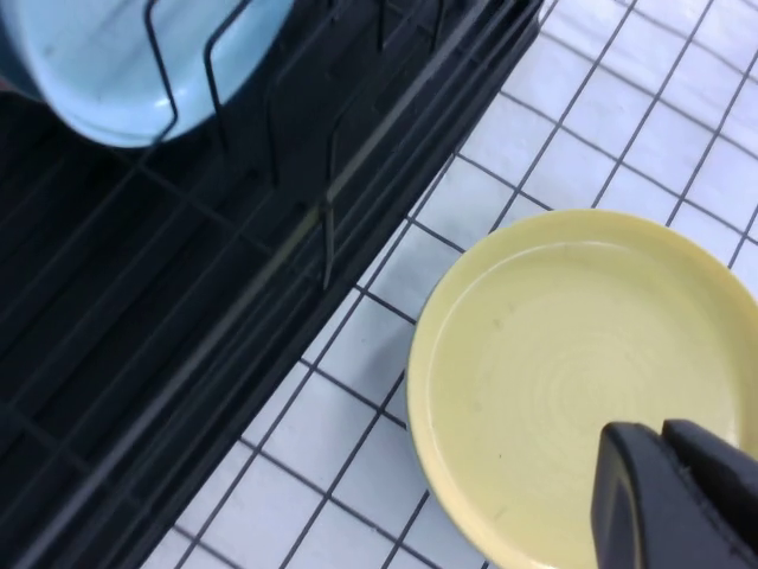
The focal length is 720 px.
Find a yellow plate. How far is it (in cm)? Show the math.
Location: (580, 320)
Edges: (429, 479), (729, 272)
Size in pixels = sqrt((729 - 429)**2 + (479 - 272)**2) = 364 px
Actual size ~ 17.5 cm
Depth = focal length * actual size / size in pixels = 720 * 17.5 / 364 = 34.6 cm
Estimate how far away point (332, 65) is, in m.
0.389
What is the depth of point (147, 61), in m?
0.324
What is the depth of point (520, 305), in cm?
35.8
